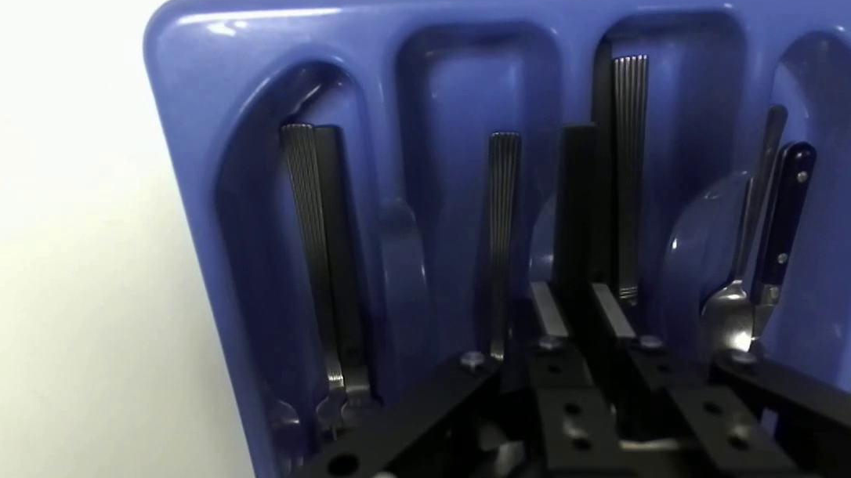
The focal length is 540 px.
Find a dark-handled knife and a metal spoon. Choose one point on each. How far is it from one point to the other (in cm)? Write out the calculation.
Dark-handled knife: pixel (790, 182), depth ≈ 25.5 cm
Metal spoon: pixel (727, 312), depth ≈ 27.7 cm
Gap across the image ≈ 6.7 cm
Depth gap = 27.7 − 25.5 = 2.2 cm
Distance = √(gap across the image² + depth gap²) = √(6.7² + 2.2²) = 7.1 cm
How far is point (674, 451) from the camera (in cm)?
9.3
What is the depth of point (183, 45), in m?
0.17
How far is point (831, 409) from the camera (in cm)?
10.5
